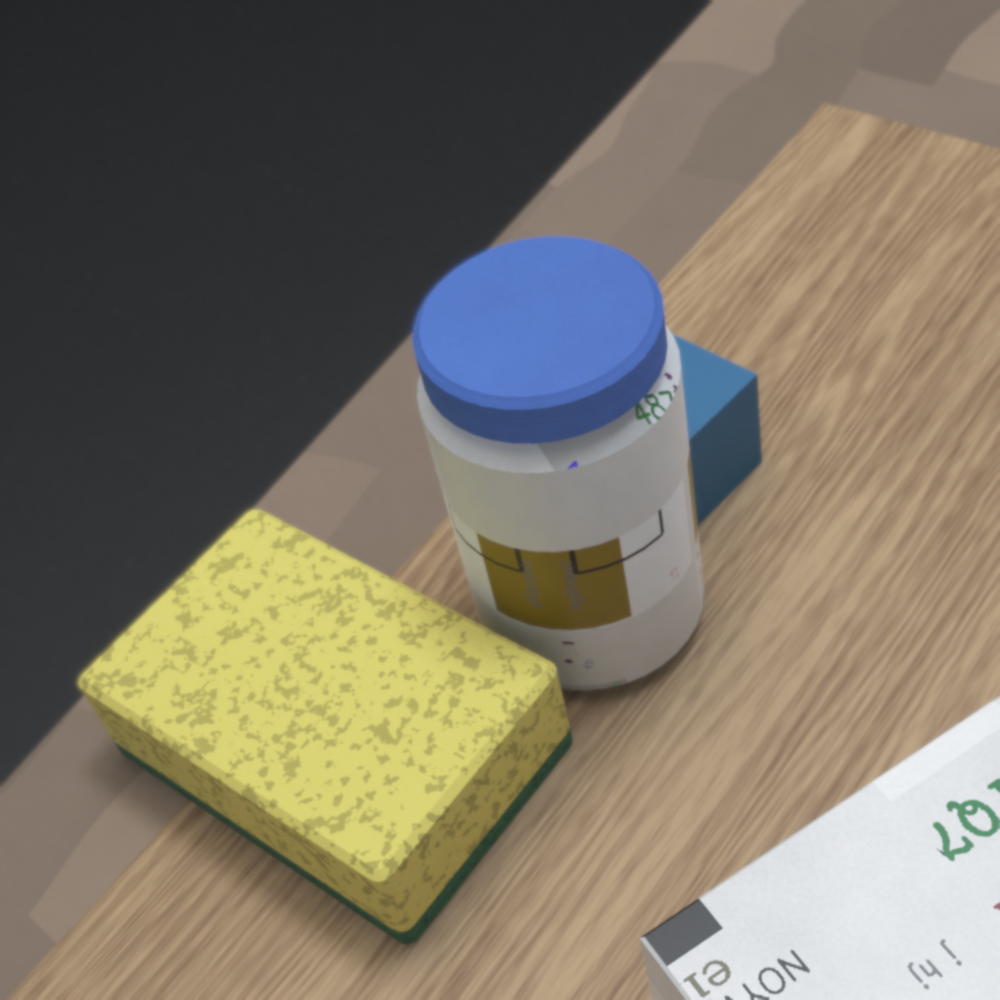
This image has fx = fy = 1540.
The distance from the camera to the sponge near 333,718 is 38.7 centimetres.
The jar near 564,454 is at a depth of 35.2 centimetres.
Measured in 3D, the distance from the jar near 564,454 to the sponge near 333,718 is 9.3 centimetres.
